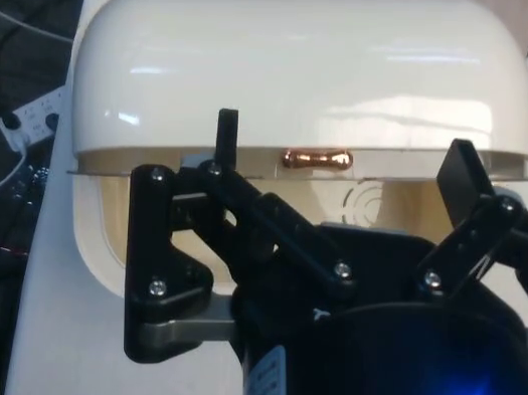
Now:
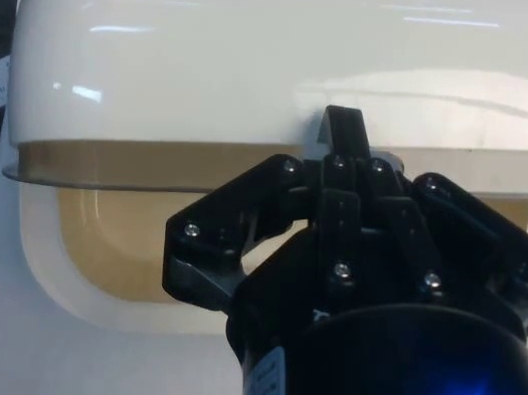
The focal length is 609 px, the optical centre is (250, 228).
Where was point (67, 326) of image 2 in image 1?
[105, 313]
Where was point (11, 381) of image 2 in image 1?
[58, 361]
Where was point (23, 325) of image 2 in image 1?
[68, 313]
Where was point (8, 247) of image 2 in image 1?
[56, 248]
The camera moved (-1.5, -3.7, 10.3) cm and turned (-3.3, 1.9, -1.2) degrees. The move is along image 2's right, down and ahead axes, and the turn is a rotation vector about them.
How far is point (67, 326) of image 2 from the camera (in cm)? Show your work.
Match in image 1: (105, 313)
Lens distortion: small
Corrected for the turn = (105, 313) rotated by (3.3, -1.9, 1.2) degrees = (83, 275)
Shift in y = 275 - 326 = -51 px
Pixels from centre = 275 - 228 = 47 px
Depth = (focal length * move down - pixels from centre * move ahead) / shift = (609 * (-3.7) - 47 * 10.3) / (-51) = (-2253.3 - 484.1) / (-51) = -2737.4 / (-51) = 53.7 cm
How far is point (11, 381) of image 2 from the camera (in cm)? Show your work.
Match in image 1: (58, 361)
Lens distortion: small
Corrected for the turn = (58, 361) rotated by (3.3, -1.9, 1.2) degrees = (35, 322)
Shift in y = 322 - 381 = -59 px
Pixels from centre = 322 - 228 = 94 px
Depth = (focal length * move down - pixels from centre * move ahead) / shift = (609 * (-3.7) - 94 * 10.3) / (-59) = (-2253.3 - 968.2) / (-59) = -3221.5 / (-59) = 54.6 cm
